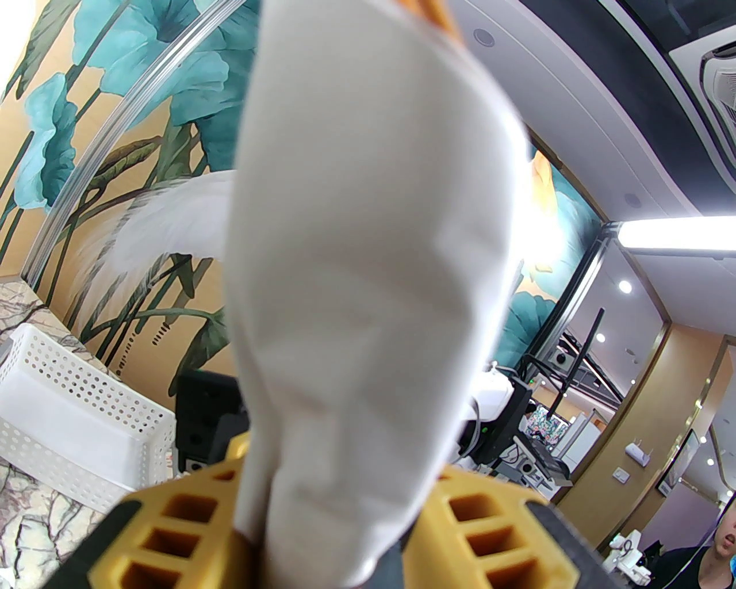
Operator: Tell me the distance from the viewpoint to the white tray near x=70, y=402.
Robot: Roughly 46.8 cm from the viewpoint.
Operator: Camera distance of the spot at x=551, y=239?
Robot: Maybe 76.3 cm.
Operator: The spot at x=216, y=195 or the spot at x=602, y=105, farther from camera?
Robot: I think the spot at x=602, y=105.
